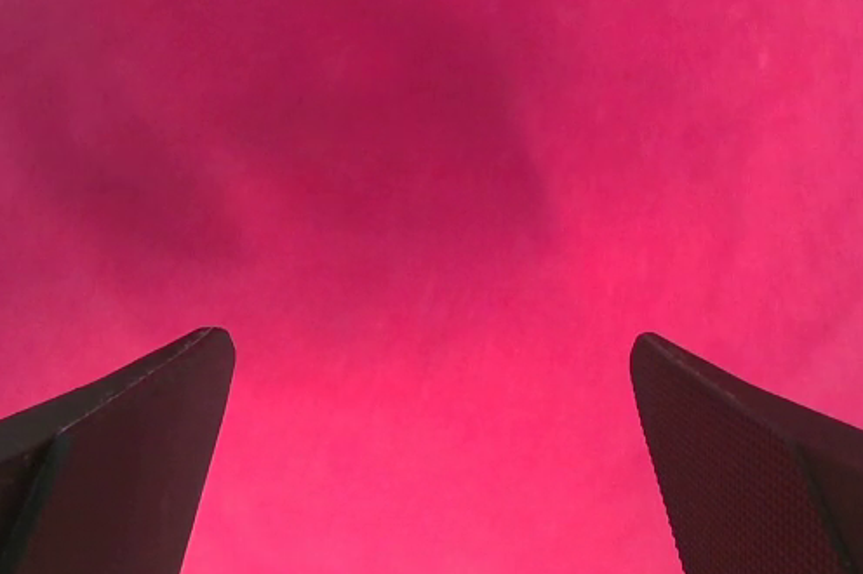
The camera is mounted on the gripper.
Operator: Is the red cloth at (439, 119) at a distance of less than 10 centimeters from the tips of the gripper fingers?
Robot: Yes
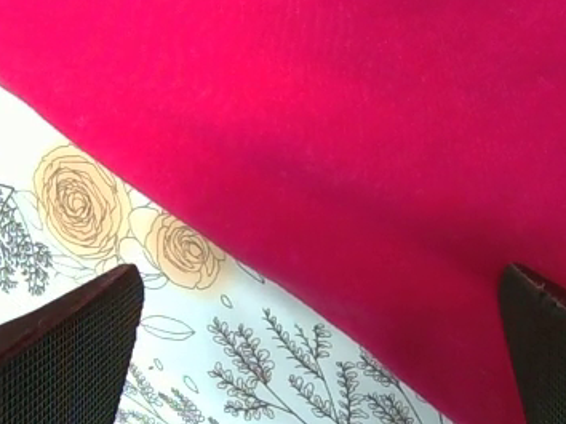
Operator: Is the cloth at (454, 45) at a distance of less than 2.6 centimeters from the tips of the gripper fingers?
Robot: No
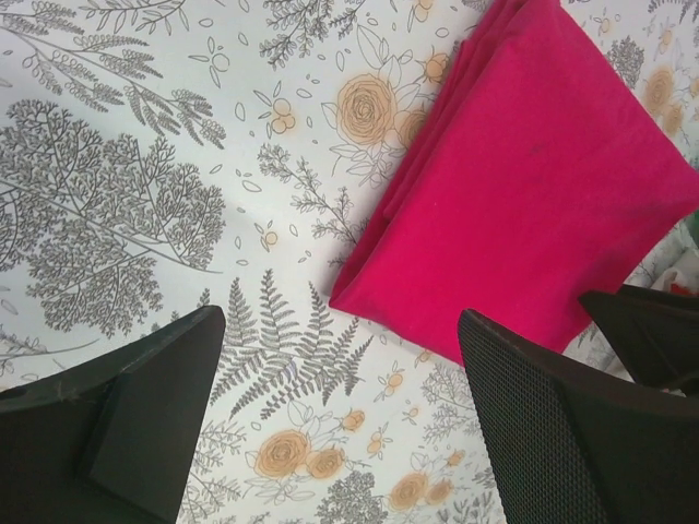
Operator: Is the cloth at (510, 213) at a distance of less than 12 centimeters from the tips of the gripper fingers?
Robot: No
